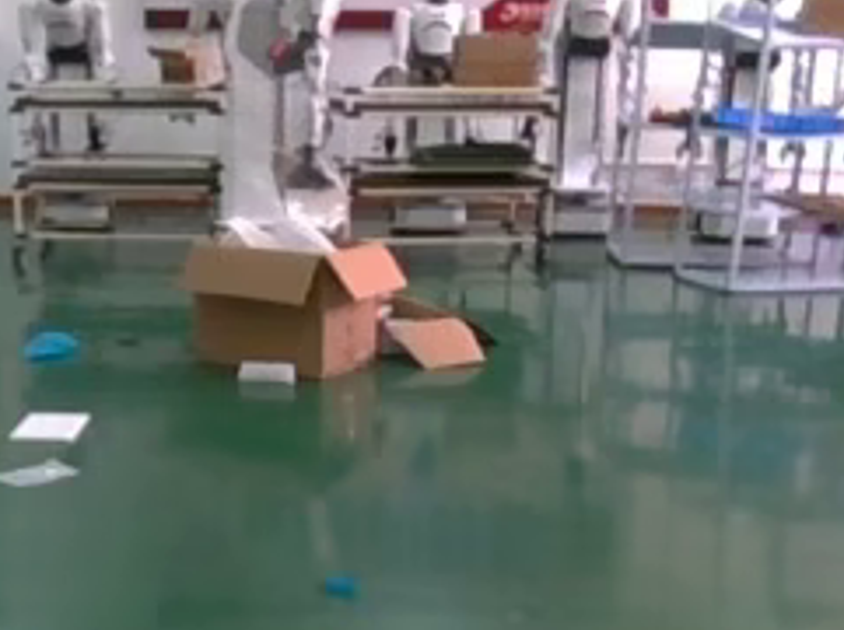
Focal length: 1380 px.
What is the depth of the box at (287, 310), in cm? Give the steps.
True span ≈ 59.2 cm
Edges: (193, 308), (375, 312)
Apparent span = √((375 − 193)² + (312 − 308)²) = 182 px
Distance = focal length × true span ÷ apparent span = 1380 × 59.2 ÷ 182 = 448.9 cm
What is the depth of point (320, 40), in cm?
569.5
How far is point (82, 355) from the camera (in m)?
4.82
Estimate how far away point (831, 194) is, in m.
6.37
